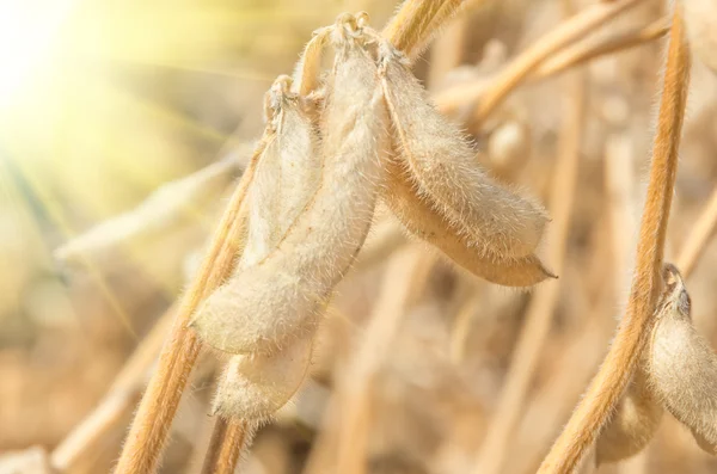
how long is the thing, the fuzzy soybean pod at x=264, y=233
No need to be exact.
5 centimeters
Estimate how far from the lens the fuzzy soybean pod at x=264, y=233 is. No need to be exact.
20 centimeters
